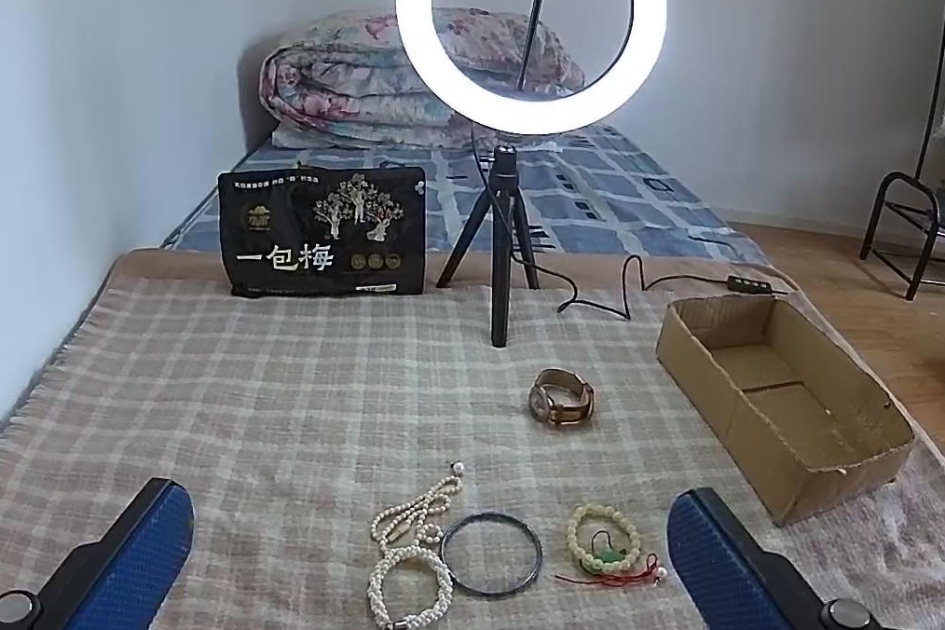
Tell me the distance from the camera to the plaid blanket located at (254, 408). Report lengths in meters. Just the number.
0.488
What's the minimum gripper opening that fits around the black snack bag? Report lengths in meters. Just the number.
0.147
Would you say the black snack bag or the brown-strap watch is farther from the camera?
black snack bag
I want to know how far the plaid blanket located at (254, 408) is from the black snack bag located at (324, 236). Report lengths in meters. Just the number.
0.230
